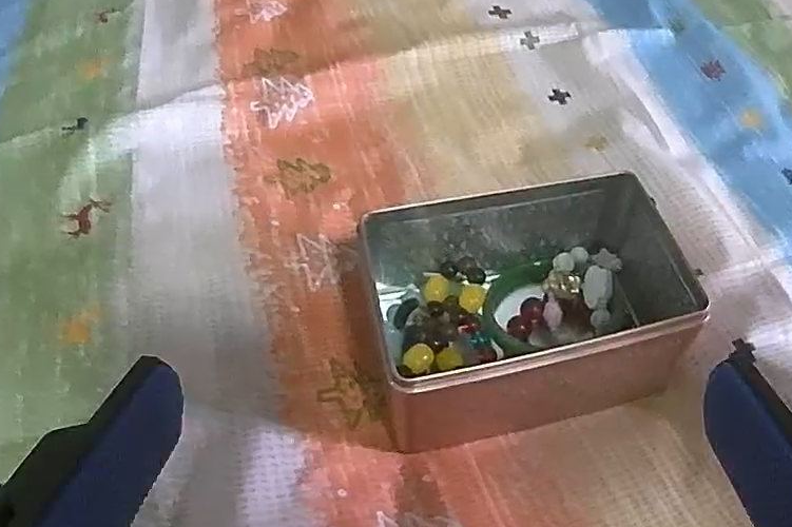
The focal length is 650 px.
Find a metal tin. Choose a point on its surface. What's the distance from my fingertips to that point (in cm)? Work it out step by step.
Where the fingertips would meet: pixel (440, 354), depth ≈ 13.1 cm
Metal tin: pixel (609, 210), depth ≈ 33.2 cm
Forward = object depth − fingertip depth = 33.2 − 13.1 = 20.1 cm
Right of the fingertips ≈ 8.8 cm
Down from the fingertips ≈ -2.2 cm
Total distance = √(forward² + right² + down²) = √(20.1² + 8.8² + (-2.2)²) = 22.1 cm
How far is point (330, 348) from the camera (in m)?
0.31
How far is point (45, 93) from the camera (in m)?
0.43
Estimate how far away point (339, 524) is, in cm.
24.7
